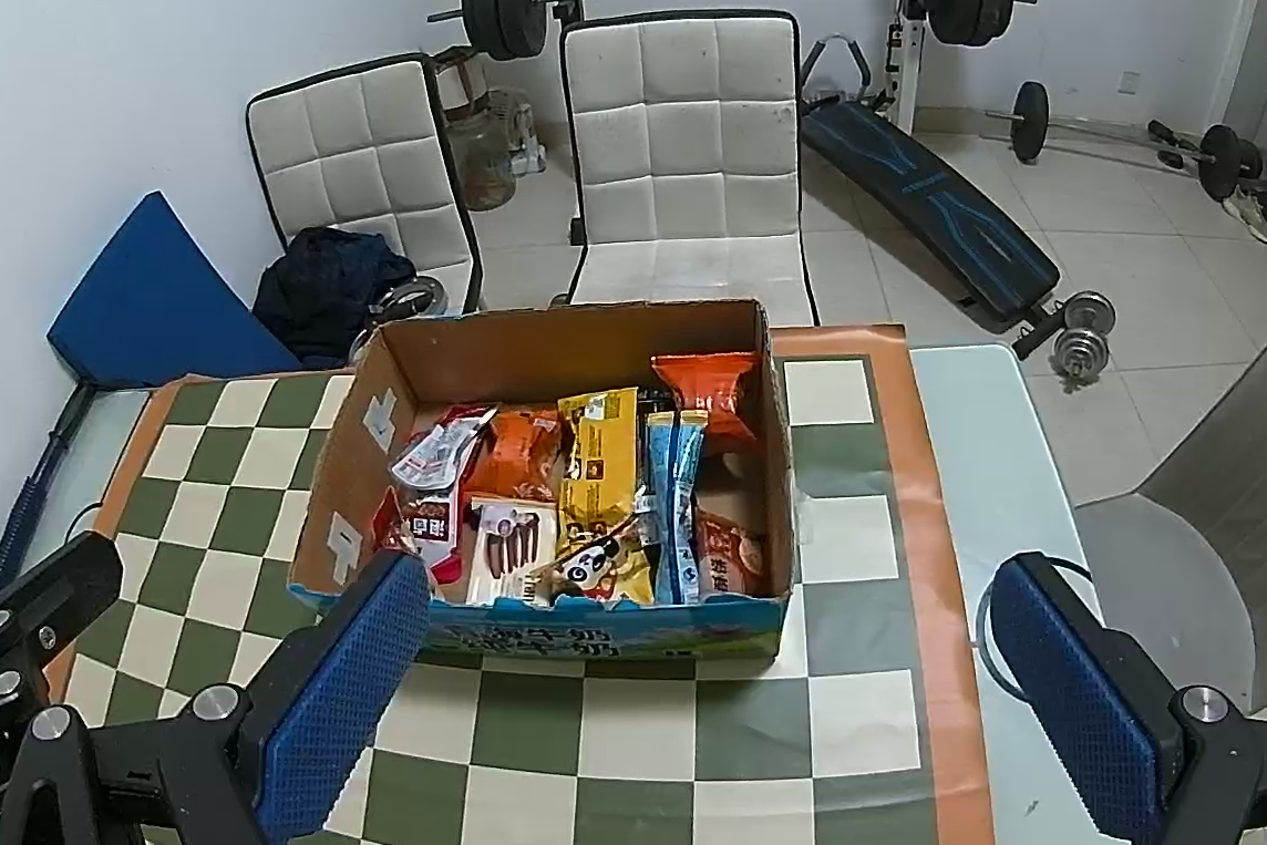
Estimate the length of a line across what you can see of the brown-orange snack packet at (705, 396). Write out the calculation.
Actual size ≈ 7.7 cm
Endpoints: (704, 354), (707, 449)
Size in pixels = √((707 - 704)² + (449 - 354)²) = 95 px
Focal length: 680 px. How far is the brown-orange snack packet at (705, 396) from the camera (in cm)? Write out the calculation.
Distance = focal length · actual size / size in pixels = 680 · 7.7 / 95 = 55.1 cm
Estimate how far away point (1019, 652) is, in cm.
9.8
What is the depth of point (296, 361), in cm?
106.0
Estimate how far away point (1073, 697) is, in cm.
8.0
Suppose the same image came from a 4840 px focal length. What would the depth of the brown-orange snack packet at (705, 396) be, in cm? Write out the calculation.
Distance = focal length · actual size / size in pixels = 4840 · 7.7 / 95 = 392.3 cm
